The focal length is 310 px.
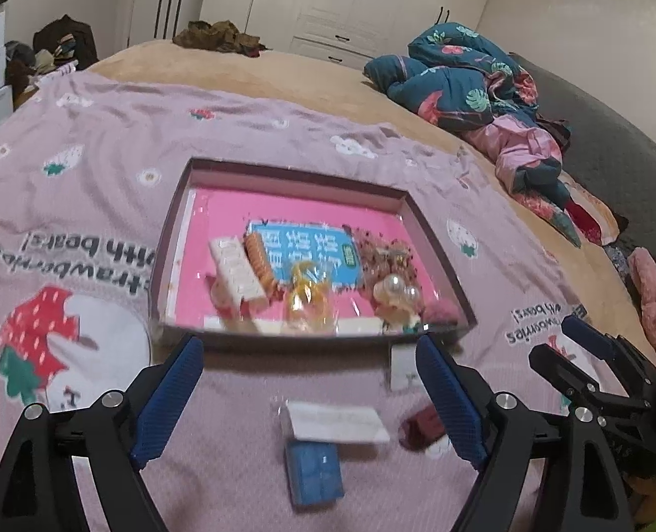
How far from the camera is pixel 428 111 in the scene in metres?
1.043

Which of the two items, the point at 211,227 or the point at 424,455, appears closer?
the point at 424,455

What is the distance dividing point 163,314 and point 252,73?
90.0 centimetres

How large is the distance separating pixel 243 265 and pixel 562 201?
1.088m

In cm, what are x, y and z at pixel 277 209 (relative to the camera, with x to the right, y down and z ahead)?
(-6.1, -6.9, 36.4)

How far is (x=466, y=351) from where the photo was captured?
302 millimetres

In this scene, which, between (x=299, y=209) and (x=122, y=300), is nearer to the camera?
(x=122, y=300)

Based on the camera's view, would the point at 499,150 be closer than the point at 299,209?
No

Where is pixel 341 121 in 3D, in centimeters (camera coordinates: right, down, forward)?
(3.2, -30.8, 60.5)

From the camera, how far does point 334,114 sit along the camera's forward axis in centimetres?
72.3

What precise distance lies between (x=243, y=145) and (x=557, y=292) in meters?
0.605

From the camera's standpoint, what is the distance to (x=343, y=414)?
19.6cm

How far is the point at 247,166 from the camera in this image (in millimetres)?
350

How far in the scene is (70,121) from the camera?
0.340 m

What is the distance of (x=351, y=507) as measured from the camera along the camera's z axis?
16.6cm

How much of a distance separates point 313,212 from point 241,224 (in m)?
0.096

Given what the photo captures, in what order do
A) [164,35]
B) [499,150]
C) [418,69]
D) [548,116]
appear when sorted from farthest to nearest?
[164,35]
[548,116]
[418,69]
[499,150]

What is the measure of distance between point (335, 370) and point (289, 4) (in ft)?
8.667

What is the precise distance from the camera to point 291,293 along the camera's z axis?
0.270 meters

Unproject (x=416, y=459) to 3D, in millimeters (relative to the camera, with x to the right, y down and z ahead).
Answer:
(73, 155, 205)

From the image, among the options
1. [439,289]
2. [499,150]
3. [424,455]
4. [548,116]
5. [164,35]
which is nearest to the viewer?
[424,455]

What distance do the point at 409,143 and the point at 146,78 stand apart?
0.707m

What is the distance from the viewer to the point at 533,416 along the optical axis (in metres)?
0.064
